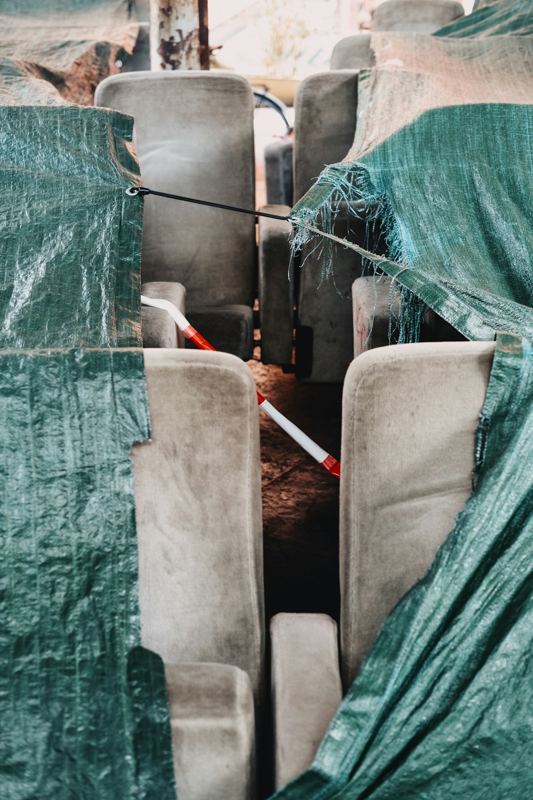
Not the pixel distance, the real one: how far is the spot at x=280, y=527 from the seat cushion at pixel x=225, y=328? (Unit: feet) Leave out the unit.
2.3
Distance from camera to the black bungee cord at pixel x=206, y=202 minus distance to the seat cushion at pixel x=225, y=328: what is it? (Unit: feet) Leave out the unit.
-2.6
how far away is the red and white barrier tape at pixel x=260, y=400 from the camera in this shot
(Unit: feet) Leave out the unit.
9.5
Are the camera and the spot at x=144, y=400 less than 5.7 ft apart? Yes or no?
no
